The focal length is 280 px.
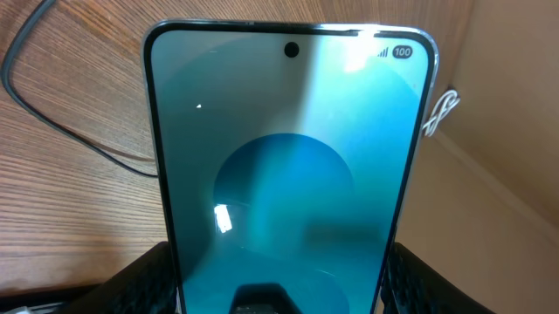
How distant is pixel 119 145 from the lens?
0.875 ft

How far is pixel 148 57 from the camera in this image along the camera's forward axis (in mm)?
65

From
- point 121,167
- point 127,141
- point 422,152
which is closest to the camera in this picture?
point 127,141

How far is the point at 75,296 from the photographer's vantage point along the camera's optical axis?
1.386ft

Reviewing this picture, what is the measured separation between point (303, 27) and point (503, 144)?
0.769m

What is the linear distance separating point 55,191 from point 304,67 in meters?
0.301

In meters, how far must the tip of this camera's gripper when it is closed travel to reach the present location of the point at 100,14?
0.192

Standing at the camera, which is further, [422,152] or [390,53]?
[422,152]

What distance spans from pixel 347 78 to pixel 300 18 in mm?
236

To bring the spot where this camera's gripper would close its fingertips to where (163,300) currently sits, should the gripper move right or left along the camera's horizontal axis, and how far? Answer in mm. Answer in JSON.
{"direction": "left", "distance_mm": 36}

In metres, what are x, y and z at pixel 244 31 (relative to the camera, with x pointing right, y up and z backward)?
(-0.008, 0.028, -0.064)

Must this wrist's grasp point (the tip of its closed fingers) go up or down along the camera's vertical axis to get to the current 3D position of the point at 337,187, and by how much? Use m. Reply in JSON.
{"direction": "up", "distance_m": 0.025}

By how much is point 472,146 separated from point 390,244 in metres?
0.846

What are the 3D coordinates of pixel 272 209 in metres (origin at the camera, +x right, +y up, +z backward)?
(-0.002, -0.015, -0.081)

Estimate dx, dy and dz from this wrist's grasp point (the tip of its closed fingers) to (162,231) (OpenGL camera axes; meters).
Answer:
(-0.179, -0.079, -0.335)

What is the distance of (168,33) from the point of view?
0.064m

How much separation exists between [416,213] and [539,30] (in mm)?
559

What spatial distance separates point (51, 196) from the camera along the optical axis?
0.268m

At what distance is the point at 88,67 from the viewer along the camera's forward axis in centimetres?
20.1

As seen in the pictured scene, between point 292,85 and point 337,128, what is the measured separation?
0.016 m

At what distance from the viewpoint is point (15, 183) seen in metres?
0.237

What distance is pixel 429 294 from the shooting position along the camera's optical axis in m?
0.068

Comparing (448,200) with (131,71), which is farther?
(448,200)

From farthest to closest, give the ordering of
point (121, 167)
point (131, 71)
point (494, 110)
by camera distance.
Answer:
point (494, 110) > point (121, 167) > point (131, 71)

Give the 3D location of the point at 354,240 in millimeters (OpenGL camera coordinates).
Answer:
(22, -25, -85)

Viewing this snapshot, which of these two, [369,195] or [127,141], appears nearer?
[369,195]

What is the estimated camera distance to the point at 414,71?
6.8 cm
